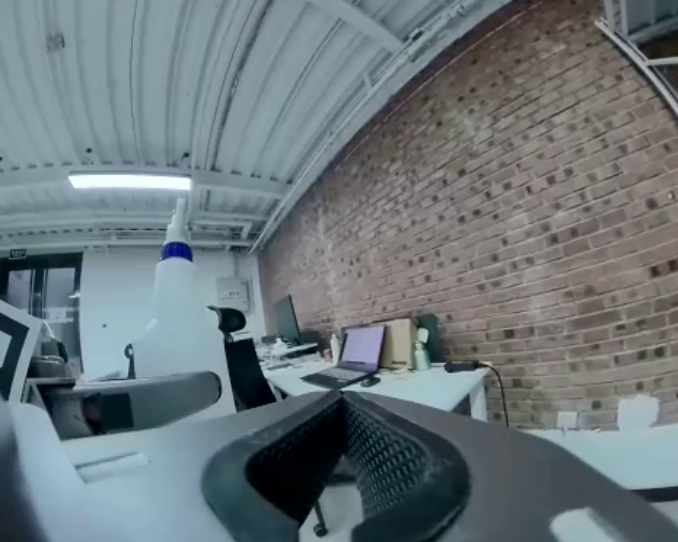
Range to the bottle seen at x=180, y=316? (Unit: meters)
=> 0.161 meters
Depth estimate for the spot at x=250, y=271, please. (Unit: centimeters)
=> 358.9 centimeters
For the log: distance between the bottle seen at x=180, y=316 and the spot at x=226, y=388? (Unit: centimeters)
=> 7.1 centimeters
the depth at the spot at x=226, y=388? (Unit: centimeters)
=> 15.6 centimeters
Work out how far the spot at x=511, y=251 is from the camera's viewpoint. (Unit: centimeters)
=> 81.2 centimeters
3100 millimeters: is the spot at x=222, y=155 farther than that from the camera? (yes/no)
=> no
